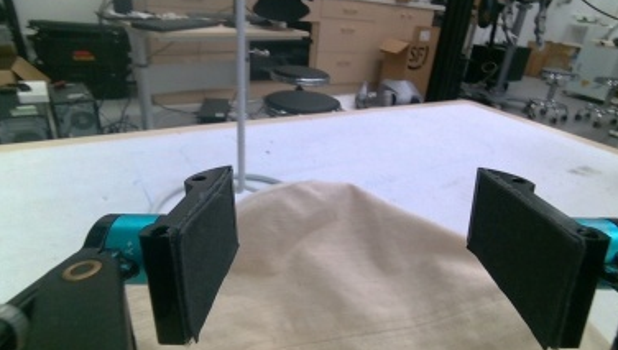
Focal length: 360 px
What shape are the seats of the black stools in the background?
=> The stool seats are round.
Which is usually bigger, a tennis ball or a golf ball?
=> A tennis ball is bigger than a golf ball.
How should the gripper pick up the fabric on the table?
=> Pinch a raised fold of the fabric between the jaws and lift it gently.
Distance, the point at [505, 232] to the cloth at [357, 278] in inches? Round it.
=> 5 inches
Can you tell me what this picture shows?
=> A gripper's two black jaws are open over a rumpled beige cloth on a white table, with stools, cabinets and equipment in the room behind.
